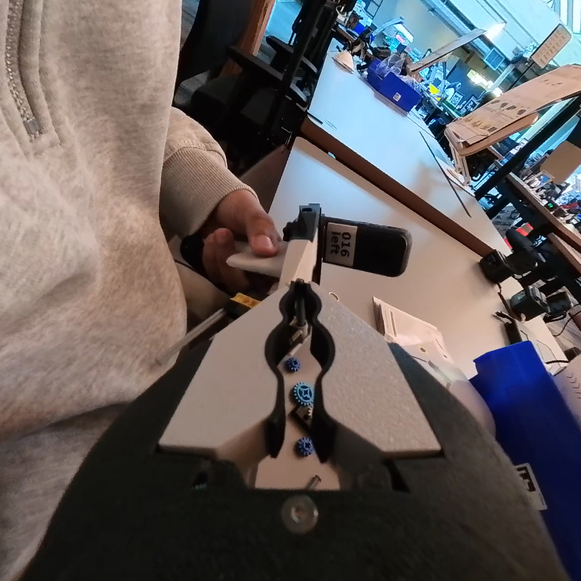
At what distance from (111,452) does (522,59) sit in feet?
21.84

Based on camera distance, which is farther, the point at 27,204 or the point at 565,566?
the point at 565,566

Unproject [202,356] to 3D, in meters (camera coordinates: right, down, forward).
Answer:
(-0.026, 0.020, 0.088)

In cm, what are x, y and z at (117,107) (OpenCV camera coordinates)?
(-9.8, -10.3, 18.1)

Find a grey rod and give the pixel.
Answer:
(194, 336)

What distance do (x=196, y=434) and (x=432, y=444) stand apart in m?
0.05

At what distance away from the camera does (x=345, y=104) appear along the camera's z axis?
1.01 m

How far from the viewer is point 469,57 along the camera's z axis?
4.98 metres

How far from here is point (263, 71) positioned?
2.676ft

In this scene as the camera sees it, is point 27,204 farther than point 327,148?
No

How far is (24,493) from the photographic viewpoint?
0.415ft

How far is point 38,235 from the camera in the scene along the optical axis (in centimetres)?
11.2

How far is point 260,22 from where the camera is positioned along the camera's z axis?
1.50 metres

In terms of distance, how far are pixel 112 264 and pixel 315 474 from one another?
0.21m

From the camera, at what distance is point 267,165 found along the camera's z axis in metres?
0.76

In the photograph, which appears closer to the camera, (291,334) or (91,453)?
(91,453)

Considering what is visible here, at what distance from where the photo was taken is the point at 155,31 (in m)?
0.17

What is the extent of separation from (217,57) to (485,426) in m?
1.30
